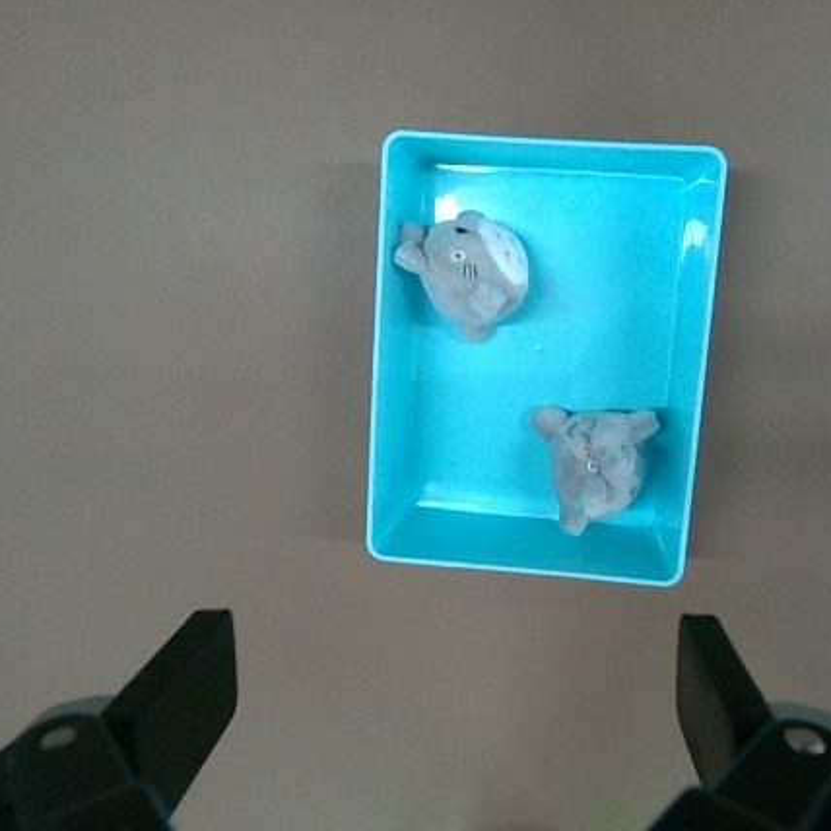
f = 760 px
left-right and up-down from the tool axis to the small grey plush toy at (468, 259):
left by 1.6 cm, up by 11.2 cm
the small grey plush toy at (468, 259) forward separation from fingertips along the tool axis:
41.0 cm
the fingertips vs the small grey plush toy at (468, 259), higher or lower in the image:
lower
